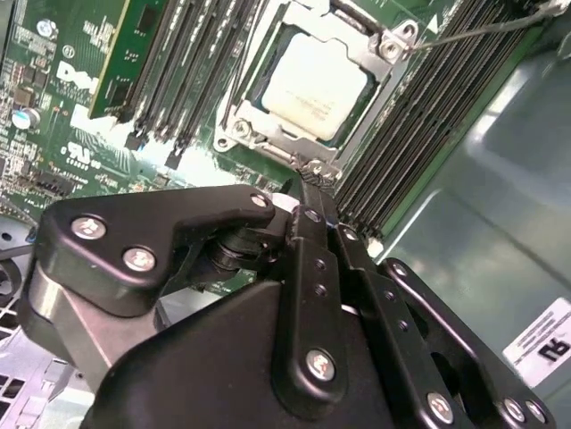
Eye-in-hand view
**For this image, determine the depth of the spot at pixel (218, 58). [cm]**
Approx. 17.0 cm.

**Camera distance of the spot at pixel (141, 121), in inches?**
Approx. 6.9 in.

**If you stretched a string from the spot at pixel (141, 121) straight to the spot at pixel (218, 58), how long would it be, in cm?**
Approx. 4.9 cm.

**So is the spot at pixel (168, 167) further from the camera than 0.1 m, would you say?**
Yes.

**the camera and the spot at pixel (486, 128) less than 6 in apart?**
No.

